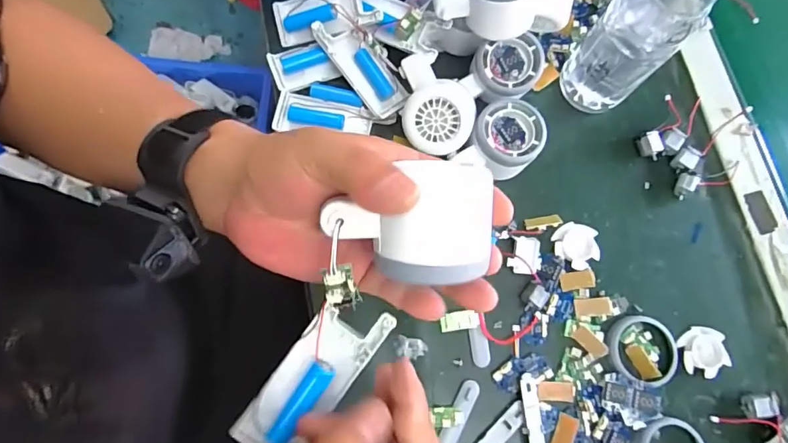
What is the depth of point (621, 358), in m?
0.40
